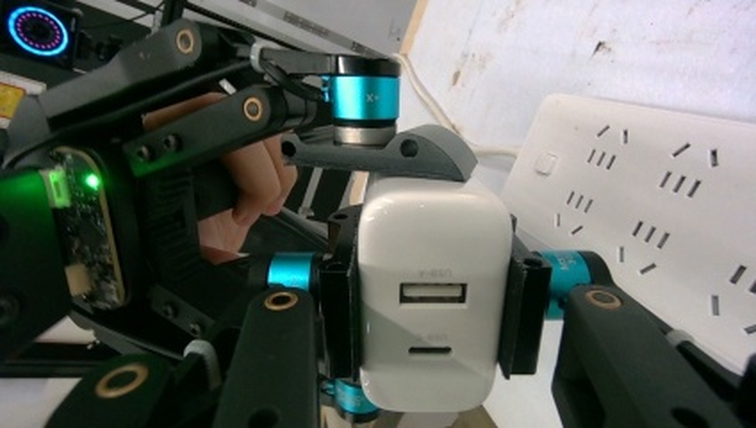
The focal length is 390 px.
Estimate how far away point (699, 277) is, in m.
0.155
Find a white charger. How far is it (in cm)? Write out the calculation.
Position in the image: (418, 254)
Endpoints: (360, 292), (503, 297)
Span in pixels = √((503 - 360)² + (297 - 292)²) = 143 px
Physical span ≈ 3.7 cm
Distance from the camera = focal length × physical span / span in pixels = 390 × 3.7 / 143 = 10.1 cm
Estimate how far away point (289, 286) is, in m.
0.102
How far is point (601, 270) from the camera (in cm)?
10.5
